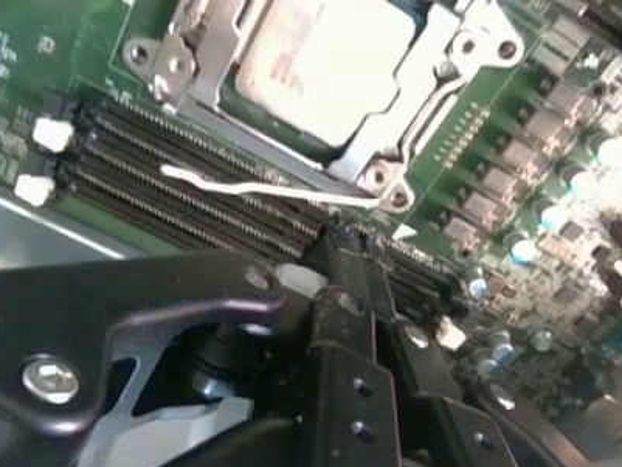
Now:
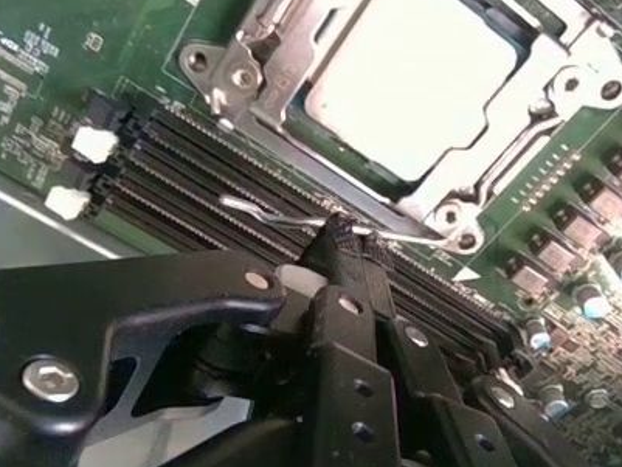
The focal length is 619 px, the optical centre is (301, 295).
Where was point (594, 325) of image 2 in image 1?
[528, 270]
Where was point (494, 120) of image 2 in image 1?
[404, 84]
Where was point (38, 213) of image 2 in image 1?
[13, 205]
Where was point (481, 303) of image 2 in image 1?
[421, 258]
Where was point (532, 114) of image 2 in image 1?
[438, 76]
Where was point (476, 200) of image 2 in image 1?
[401, 160]
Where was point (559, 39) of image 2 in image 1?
[453, 8]
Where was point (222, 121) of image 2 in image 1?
[165, 106]
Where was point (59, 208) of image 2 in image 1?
[28, 196]
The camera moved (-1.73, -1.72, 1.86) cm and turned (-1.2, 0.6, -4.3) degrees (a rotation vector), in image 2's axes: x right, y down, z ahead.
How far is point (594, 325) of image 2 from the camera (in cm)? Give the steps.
In image 1: (528, 270)
Lens distortion: small
With the camera's turn undone = (528, 270) rotated by (1.2, -0.6, 4.3) degrees = (523, 274)
Disparity in x = 523 - 594 = -71 px
Pixels from centre = 523 - 301 = 222 px
Depth = (focal length * move right - pixels from centre * move ahead) / disparity = (619 * (-1.73) - 222 * 1.86) / (-71) = (-1070.87 - 412.92) / (-71) = -1483.79 / (-71) = 20.9 cm
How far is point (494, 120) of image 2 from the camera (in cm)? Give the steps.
In image 1: (404, 84)
Lens distortion: small
With the camera's turn undone = (404, 84) rotated by (1.2, -0.6, 4.3) degrees = (414, 78)
Disparity in x = 414 - 494 = -80 px
Pixels from centre = 414 - 301 = 113 px
Depth = (focal length * move right - pixels from centre * move ahead) / disparity = (619 * (-1.73) - 113 * 1.86) / (-80) = (-1070.87 - 210.18) / (-80) = -1281.05 / (-80) = 16.0 cm
